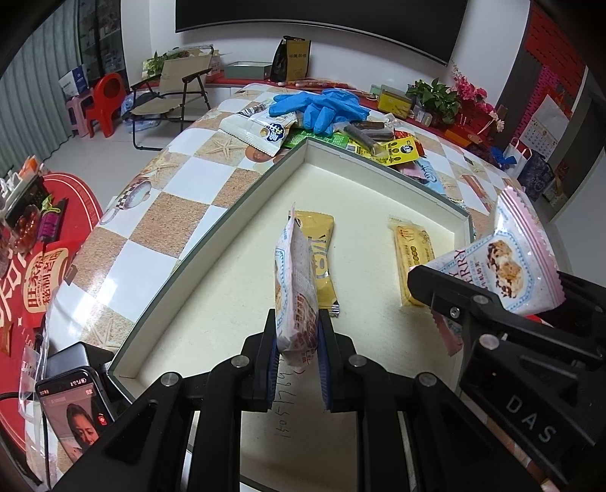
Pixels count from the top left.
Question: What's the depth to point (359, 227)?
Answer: ~21.3 centimeters

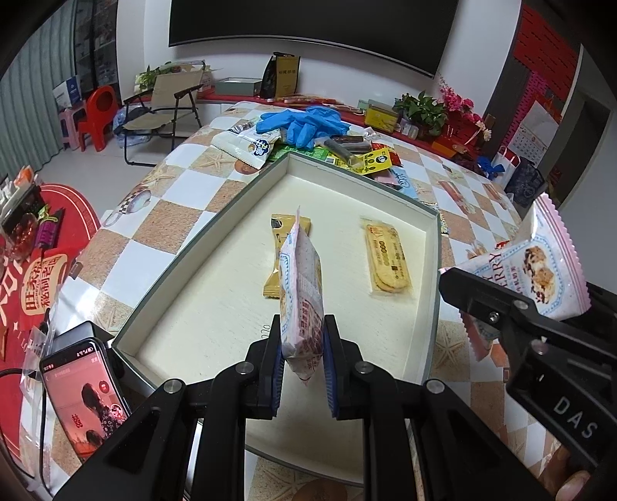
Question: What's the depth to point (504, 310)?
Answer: ~6.8 centimeters

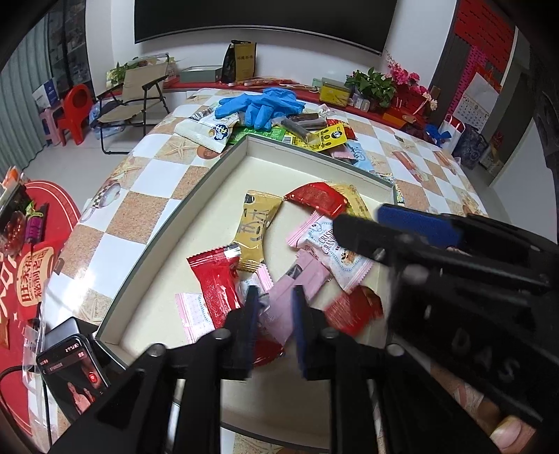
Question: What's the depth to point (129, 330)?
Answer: ~14.3 centimeters

